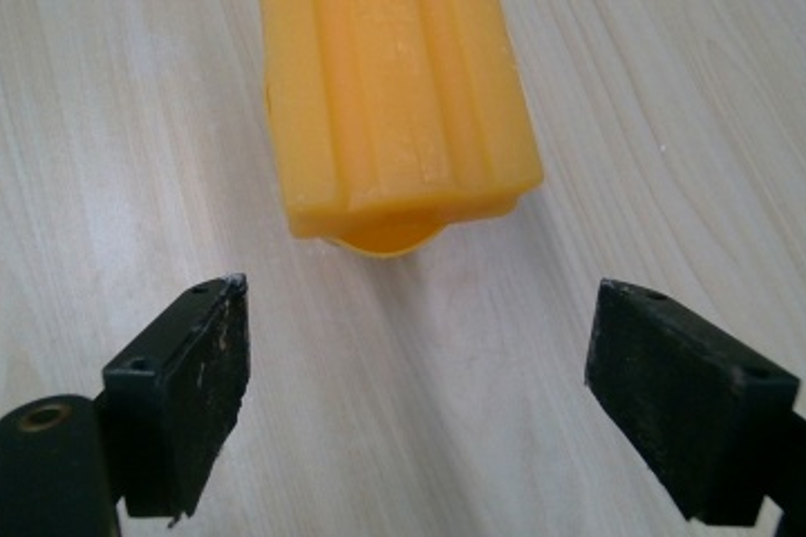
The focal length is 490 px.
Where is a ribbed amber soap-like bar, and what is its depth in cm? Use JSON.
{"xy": [406, 146], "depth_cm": 13.0}
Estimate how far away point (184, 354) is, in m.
0.07
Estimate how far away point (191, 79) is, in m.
0.23
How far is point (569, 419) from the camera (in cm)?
20.4
